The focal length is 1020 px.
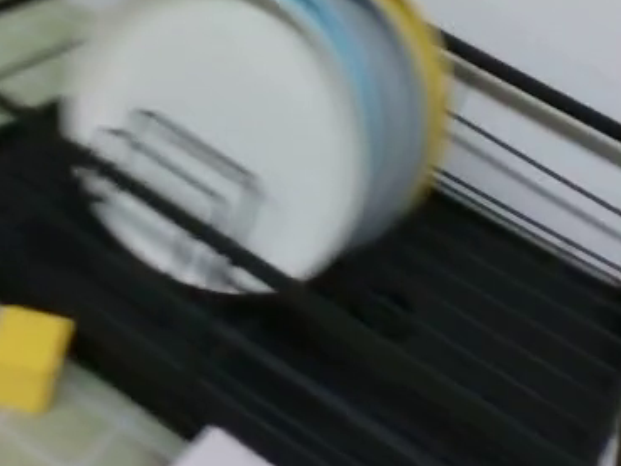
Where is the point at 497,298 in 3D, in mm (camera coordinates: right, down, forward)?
(128, 45, 708)

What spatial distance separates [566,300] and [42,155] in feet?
1.233

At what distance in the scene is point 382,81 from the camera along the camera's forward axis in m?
0.564

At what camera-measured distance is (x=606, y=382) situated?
674mm

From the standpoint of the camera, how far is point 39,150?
663 mm

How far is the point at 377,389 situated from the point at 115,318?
0.530 ft

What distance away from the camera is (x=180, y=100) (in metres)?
0.590

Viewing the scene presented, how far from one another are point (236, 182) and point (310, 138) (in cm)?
5.7

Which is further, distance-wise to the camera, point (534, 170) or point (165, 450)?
point (534, 170)

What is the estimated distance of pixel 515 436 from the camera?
0.441 metres

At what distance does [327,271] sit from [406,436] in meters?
0.126

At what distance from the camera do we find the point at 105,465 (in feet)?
1.740

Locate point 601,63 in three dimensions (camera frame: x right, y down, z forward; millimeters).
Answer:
(196, -115, 691)

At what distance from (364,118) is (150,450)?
0.686 ft

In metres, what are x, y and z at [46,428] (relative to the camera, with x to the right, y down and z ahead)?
(-0.137, 0.101, 0.534)

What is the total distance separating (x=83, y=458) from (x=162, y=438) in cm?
4.4

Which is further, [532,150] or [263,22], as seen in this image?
[532,150]

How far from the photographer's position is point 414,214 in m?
0.753

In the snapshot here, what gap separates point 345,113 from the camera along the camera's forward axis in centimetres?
54.6

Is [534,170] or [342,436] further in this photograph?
[534,170]

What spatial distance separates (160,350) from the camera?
0.548m
